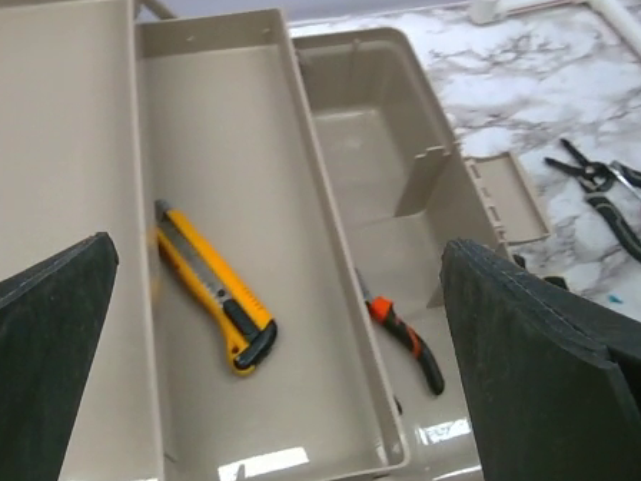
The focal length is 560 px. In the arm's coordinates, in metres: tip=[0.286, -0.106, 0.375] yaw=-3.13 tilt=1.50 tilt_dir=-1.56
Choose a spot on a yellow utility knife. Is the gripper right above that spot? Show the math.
Yellow utility knife: at (248, 325)
Where the gripper would land: (266, 439)
Gap right in the picture ≈ -0.013 m
Gap up in the picture ≈ 0.063 m
Picture right, in the arm's axes = (cos(yaw), sin(yaw)) = (cos(-3.13), sin(-3.13)) = (-1.000, -0.012)
Picture up, in the arm's axes = (-sin(yaw), cos(yaw)) = (0.012, -1.000)
Move = gap right × picture right + gap up × picture up = -0.013 × (-1.000, -0.012) + 0.063 × (0.012, -1.000) = (0.014, -0.063) m
New position = tip + move = (0.286, -0.106) + (0.014, -0.063) = (0.300, -0.169) m
Length of the move = √(0.014² + (-0.063)²) = 0.065 m
Lined up (within 0.02 m)? 0.065 ≥ 0.02, so no
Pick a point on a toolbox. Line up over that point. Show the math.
Toolbox: at (16, 83)
Where the gripper would land: (266, 439)
Gap right in the picture ≈ -0.186 m
Gap up in the picture ≈ 0.217 m
Picture right, in the arm's axes = (cos(yaw), sin(yaw)) = (cos(-3.13), sin(-3.13)) = (-1.000, -0.012)
Picture up, in the arm's axes = (-sin(yaw), cos(yaw)) = (0.012, -1.000)
Move = gap right × picture right + gap up × picture up = -0.186 × (-1.000, -0.012) + 0.217 × (0.012, -1.000) = (0.189, -0.215) m
New position = tip + move = (0.286, -0.106) + (0.189, -0.215) = (0.475, -0.321) m
Length of the move = √(0.189² + (-0.215)²) = 0.286 m
Lined up to begin with (within 0.02 m)? 0.286 ≥ 0.02, so no
